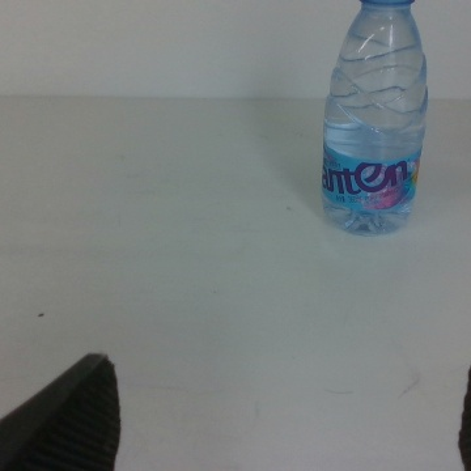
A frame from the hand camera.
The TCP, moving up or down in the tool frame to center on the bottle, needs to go 2.2 centimetres up.
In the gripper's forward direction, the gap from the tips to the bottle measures 25.9 centimetres.
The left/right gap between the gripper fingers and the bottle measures 6.1 centimetres right.
